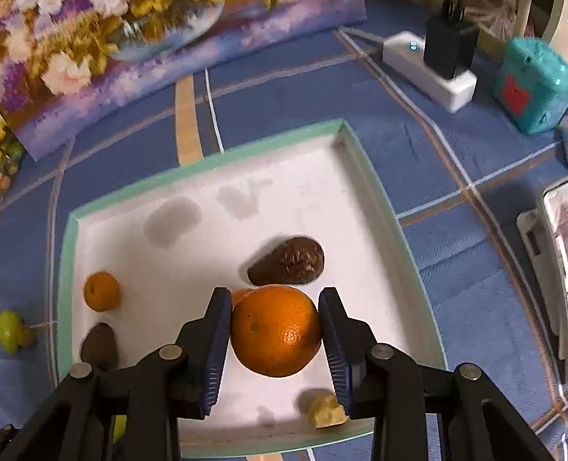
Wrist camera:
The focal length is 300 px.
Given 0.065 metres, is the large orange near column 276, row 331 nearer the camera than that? No
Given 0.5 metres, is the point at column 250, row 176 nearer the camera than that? Yes
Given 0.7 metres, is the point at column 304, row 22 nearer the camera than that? Yes
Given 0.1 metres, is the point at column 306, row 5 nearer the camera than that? No
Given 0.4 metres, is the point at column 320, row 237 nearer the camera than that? Yes
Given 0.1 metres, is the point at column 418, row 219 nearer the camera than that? No
